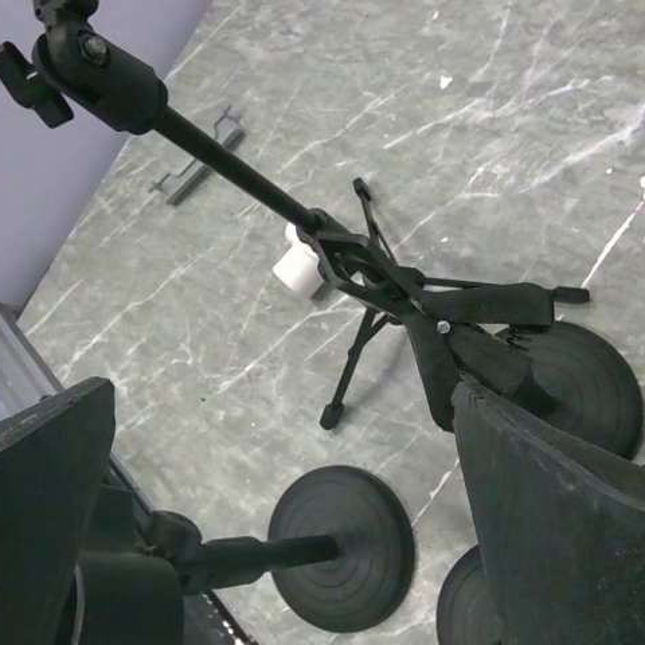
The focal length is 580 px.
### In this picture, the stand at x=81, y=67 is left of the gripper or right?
left

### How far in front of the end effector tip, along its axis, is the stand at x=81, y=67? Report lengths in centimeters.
9.2 cm

